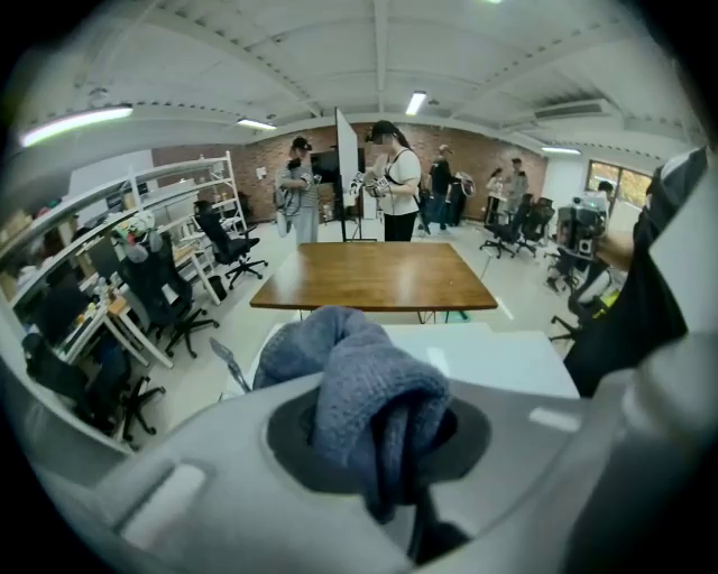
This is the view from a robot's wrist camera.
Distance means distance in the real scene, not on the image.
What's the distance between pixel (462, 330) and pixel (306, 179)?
Looks like 1998 millimetres.
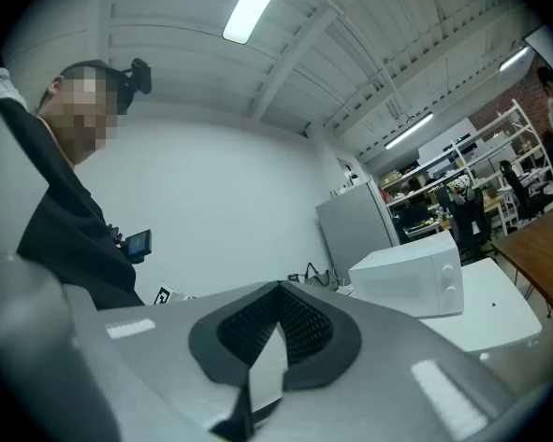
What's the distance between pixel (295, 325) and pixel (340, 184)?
Looks like 1807 millimetres.
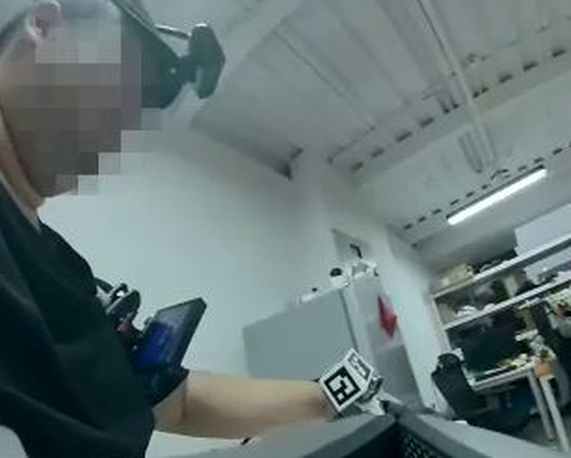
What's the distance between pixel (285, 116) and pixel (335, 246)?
Looks like 979 millimetres.
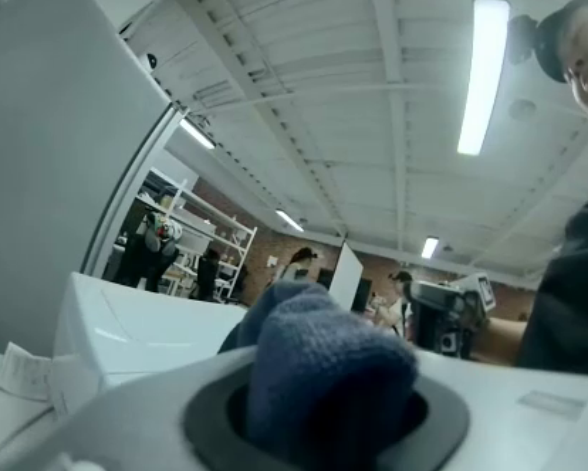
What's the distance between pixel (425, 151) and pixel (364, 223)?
Looks like 2646 millimetres.
